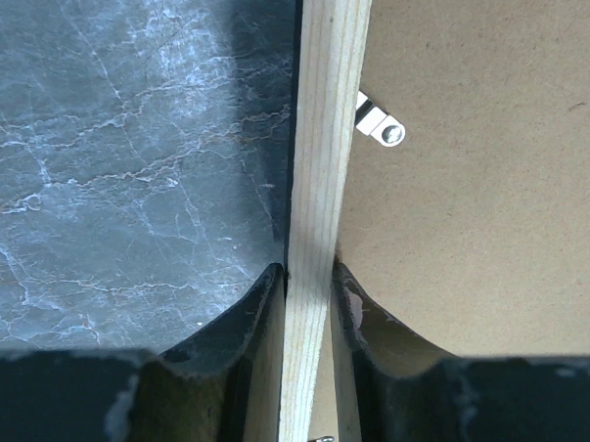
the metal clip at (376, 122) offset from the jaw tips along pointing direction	0.018 m
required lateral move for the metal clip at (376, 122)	Right
